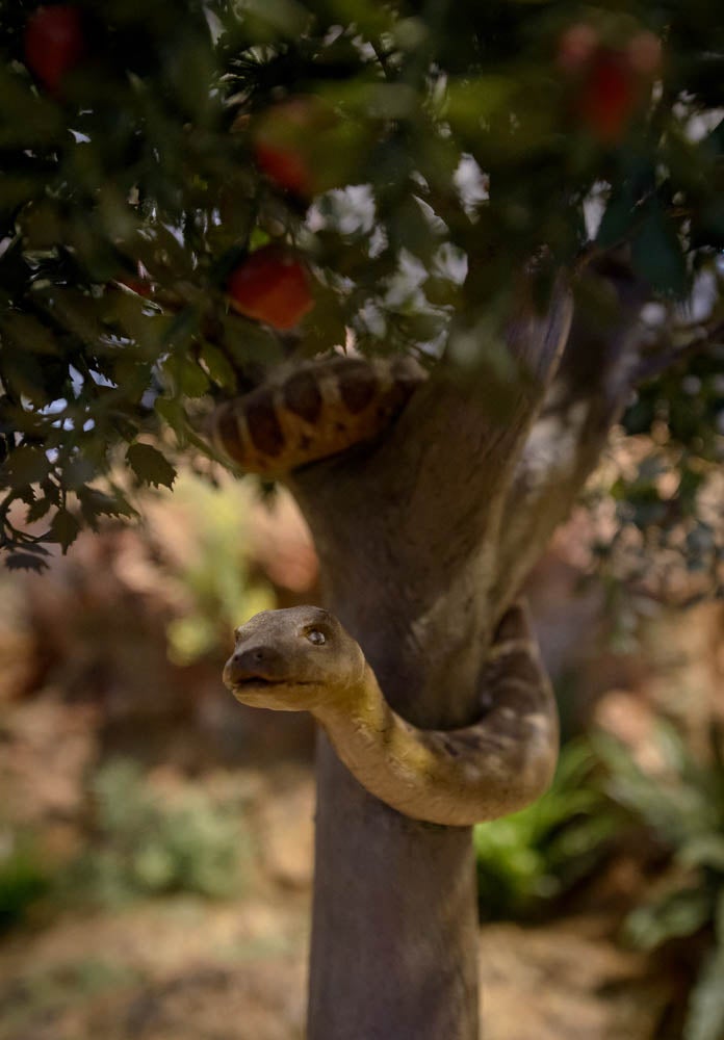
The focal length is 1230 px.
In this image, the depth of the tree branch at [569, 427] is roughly 124 cm.
